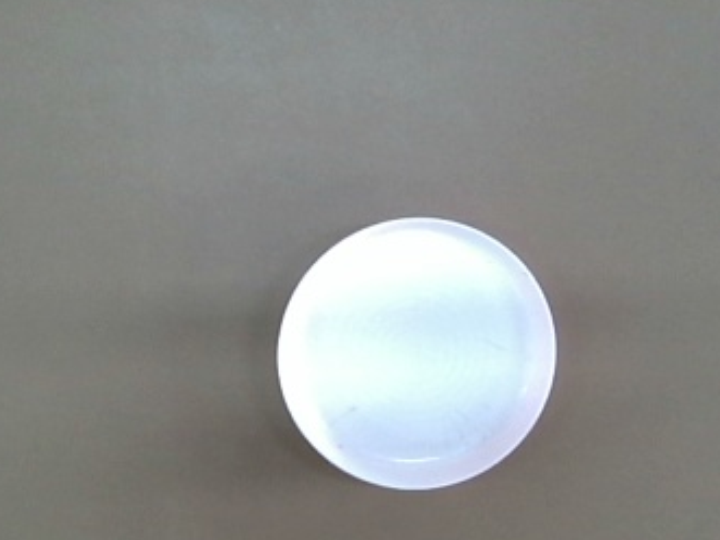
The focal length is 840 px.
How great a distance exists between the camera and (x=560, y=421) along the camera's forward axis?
0.589 metres

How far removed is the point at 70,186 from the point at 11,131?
0.051 m

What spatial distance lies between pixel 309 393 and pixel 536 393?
153mm

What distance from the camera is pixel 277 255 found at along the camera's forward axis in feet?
1.865

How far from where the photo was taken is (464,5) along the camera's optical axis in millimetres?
555

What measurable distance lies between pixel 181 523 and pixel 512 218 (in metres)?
0.315

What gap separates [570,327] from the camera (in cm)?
58.1

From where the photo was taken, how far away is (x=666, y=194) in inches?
22.57

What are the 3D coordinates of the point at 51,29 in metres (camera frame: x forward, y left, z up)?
(0.546, 0.200, 0.155)

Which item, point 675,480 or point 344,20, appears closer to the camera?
point 344,20

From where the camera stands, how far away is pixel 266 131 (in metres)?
0.559

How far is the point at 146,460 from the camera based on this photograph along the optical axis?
58.1 centimetres

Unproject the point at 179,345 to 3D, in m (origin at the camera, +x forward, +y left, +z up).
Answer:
(0.573, 0.124, -0.052)

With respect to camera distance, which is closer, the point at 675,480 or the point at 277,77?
the point at 277,77

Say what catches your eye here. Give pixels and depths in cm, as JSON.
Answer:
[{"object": "empty white plate", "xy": [414, 353], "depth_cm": 57.5}]

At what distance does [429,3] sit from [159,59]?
0.581 feet

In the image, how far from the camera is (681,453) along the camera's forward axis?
1.950 feet
